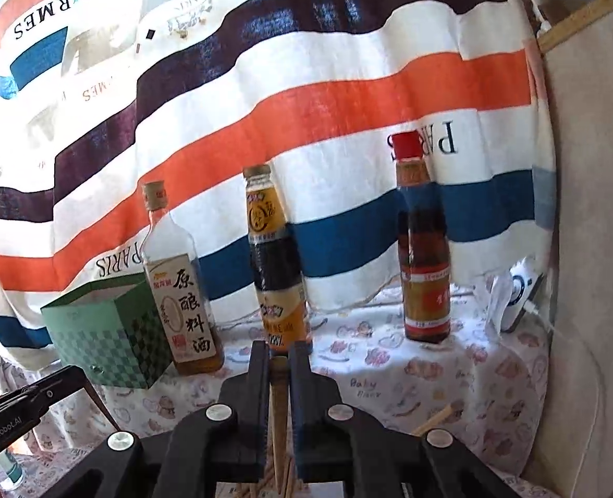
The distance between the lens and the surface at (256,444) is 6.7 cm.
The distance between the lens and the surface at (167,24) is 32.4 cm.
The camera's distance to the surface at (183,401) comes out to 38.2 cm.
